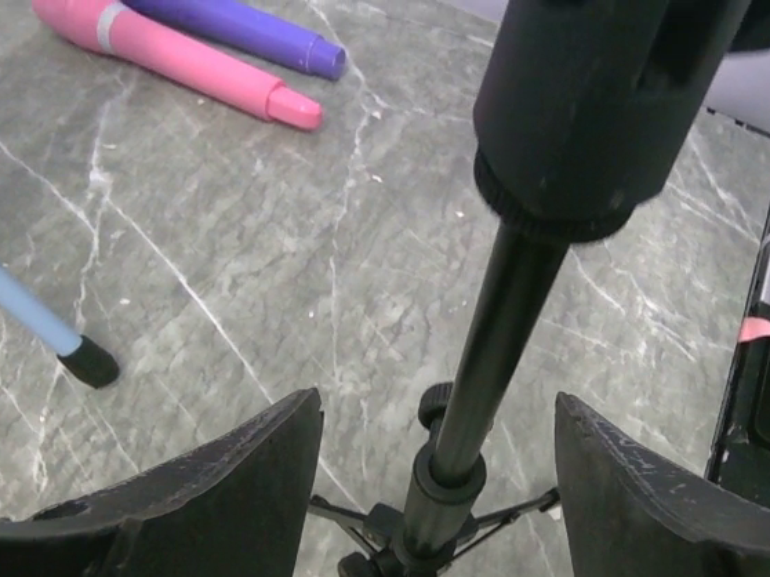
As the wrist camera sees it, which direction, right or left, takes the gripper away from contact with the pink microphone? right
A crop window starts centred on the image; to move it farther from the pink microphone, should it slide left or right? right
